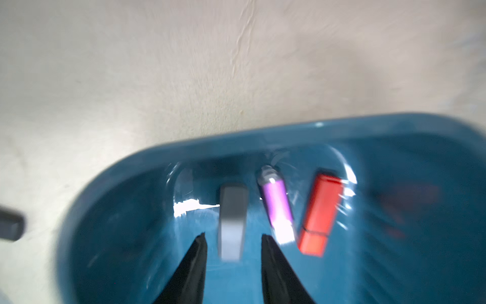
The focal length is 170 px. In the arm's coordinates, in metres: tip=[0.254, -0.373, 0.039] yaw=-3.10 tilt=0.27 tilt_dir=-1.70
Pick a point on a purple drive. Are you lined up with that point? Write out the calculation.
Purple drive: pixel (270, 181)
Where the gripper would land: (237, 229)
Offset right in the image ~ 0.021 m
Offset up in the image ~ 0.028 m
Image right, in the arm's axes = (cos(yaw), sin(yaw)) = (cos(-3.10), sin(-3.10)) = (-0.999, -0.042)
Image up, in the arm's axes = (-sin(yaw), cos(yaw)) = (0.042, -0.999)
Move = offset right * image right + offset up * image up = 0.021 * (-0.999, -0.042) + 0.028 * (0.042, -0.999) = (-0.020, -0.029) m
Goal = tip + move = (0.254, -0.373) + (-0.020, -0.029) = (0.234, -0.402) m
Distance to move = sqrt((-0.020)**2 + (-0.029)**2) = 0.035 m
Lined up (within 0.02 m)? 0.035 >= 0.02, so no
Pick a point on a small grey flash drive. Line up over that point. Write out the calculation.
Small grey flash drive: pixel (233, 195)
Where the gripper would land: (237, 229)
Offset right in the image ~ -0.002 m
Offset up in the image ~ 0.020 m
Image right, in the arm's axes = (cos(yaw), sin(yaw)) = (cos(-3.10), sin(-3.10)) = (-0.999, -0.042)
Image up, in the arm's axes = (-sin(yaw), cos(yaw)) = (0.042, -0.999)
Move = offset right * image right + offset up * image up = -0.002 * (-0.999, -0.042) + 0.020 * (0.042, -0.999) = (0.003, -0.020) m
Goal = tip + move = (0.254, -0.373) + (0.003, -0.020) = (0.257, -0.393) m
Distance to move = sqrt(0.003**2 + (-0.020)**2) = 0.02022 m
Lined up to begin with (within 0.02 m)? 0.02022 >= 0.02, so no
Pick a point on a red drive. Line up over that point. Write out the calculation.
Red drive: pixel (321, 213)
Where the gripper would land: (237, 229)
Offset right in the image ~ 0.055 m
Offset up in the image ~ 0.007 m
Image right, in the arm's axes = (cos(yaw), sin(yaw)) = (cos(-3.10), sin(-3.10)) = (-0.999, -0.042)
Image up, in the arm's axes = (-sin(yaw), cos(yaw)) = (0.042, -0.999)
Move = offset right * image right + offset up * image up = 0.055 * (-0.999, -0.042) + 0.007 * (0.042, -0.999) = (-0.055, -0.009) m
Goal = tip + move = (0.254, -0.373) + (-0.055, -0.009) = (0.199, -0.382) m
Distance to move = sqrt((-0.055)**2 + (-0.009)**2) = 0.056 m
Lined up to begin with (within 0.02 m)? 0.056 >= 0.02, so no
